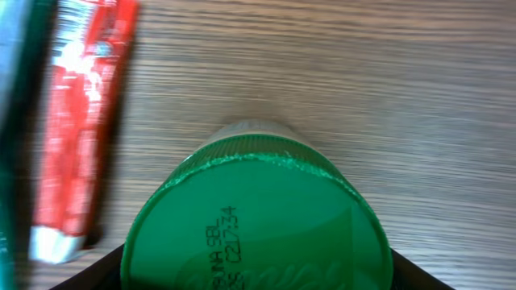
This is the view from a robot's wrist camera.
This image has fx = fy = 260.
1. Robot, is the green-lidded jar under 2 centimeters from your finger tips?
No
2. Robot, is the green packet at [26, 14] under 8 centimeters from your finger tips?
No
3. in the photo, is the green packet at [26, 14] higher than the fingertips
Yes
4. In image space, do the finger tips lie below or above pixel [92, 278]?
Above
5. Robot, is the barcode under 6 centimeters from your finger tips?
No
